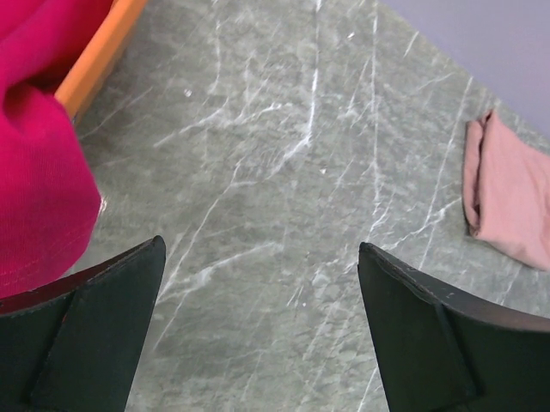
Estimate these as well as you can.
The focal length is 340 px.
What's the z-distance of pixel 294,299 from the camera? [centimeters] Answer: 37.1 centimeters
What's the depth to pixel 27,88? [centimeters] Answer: 12.3 centimeters
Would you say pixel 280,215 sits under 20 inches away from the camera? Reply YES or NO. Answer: YES
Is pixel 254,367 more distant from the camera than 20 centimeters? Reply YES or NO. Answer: YES
